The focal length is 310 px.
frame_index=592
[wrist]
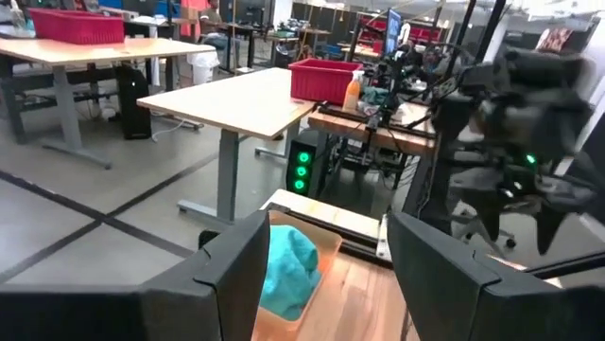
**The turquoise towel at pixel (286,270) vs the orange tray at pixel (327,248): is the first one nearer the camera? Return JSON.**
{"result": true}

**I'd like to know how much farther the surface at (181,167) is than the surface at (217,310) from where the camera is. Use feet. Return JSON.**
{"result_ft": 9}

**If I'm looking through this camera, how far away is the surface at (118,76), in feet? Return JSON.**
{"result_ft": 9}

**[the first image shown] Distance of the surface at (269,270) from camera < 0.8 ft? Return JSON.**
{"result": false}

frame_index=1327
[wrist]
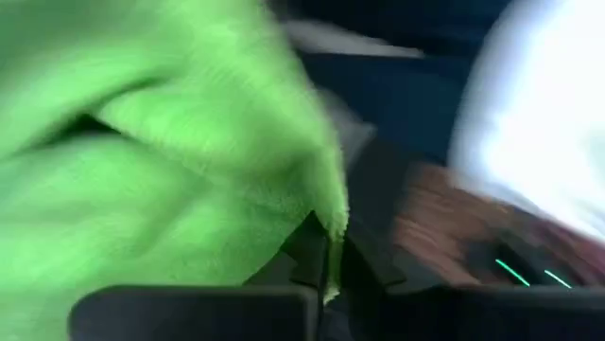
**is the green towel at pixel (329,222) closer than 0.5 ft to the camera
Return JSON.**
{"result": true}

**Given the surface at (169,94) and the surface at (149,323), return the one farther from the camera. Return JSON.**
{"result": "surface at (169,94)"}

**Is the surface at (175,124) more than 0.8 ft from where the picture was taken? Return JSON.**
{"result": false}

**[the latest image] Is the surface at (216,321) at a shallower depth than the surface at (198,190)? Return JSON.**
{"result": true}

